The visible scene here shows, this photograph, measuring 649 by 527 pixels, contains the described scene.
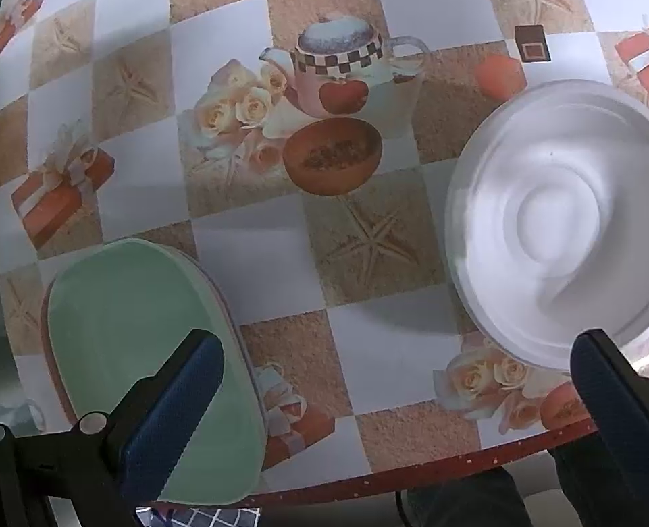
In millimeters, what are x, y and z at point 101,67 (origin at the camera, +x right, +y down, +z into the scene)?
(-145, -114, 213)

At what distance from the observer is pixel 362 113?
0.198m

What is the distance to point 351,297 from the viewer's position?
0.676ft

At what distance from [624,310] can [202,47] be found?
10.59 inches

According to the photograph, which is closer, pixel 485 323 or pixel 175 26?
pixel 485 323

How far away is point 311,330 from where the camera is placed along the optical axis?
0.210m

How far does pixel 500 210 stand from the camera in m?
0.193

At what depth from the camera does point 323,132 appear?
0.659 feet

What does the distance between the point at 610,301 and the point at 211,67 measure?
25.0 centimetres

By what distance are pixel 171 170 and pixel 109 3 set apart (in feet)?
0.435

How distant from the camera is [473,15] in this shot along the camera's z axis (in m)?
0.186

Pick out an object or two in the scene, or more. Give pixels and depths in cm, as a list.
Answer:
- white bowl (568, 220): 19.0 cm

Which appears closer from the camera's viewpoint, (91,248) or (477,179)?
(477,179)

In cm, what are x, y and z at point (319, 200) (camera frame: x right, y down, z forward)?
(-0.3, -3.1, 20.4)

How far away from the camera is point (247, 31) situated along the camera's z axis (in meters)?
0.201

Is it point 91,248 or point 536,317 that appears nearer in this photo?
point 536,317

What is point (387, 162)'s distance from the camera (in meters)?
0.198

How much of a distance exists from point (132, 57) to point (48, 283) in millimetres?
150
